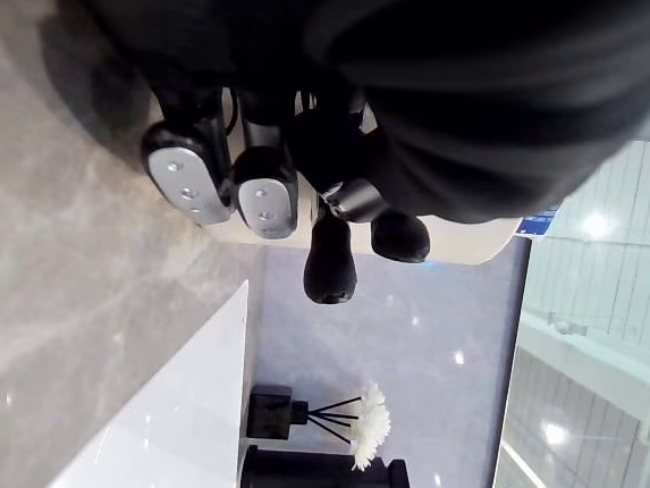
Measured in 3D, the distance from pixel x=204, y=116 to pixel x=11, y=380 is 0.07 metres.
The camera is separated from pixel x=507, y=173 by 0.06 metres.
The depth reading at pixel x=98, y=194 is 0.08 metres.
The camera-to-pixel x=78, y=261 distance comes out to 0.08 metres.
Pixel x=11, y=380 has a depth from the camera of 0.07 metres.
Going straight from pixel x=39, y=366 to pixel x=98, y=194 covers 0.04 metres.
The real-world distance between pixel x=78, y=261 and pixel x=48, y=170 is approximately 0.02 metres.
